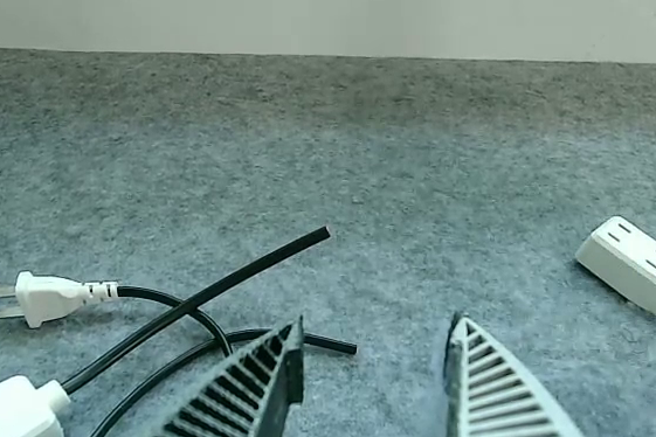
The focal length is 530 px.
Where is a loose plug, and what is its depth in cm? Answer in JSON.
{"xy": [53, 297], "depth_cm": 22.8}
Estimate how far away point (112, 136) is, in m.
0.34
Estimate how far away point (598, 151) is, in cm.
37.7
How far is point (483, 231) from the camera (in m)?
0.31
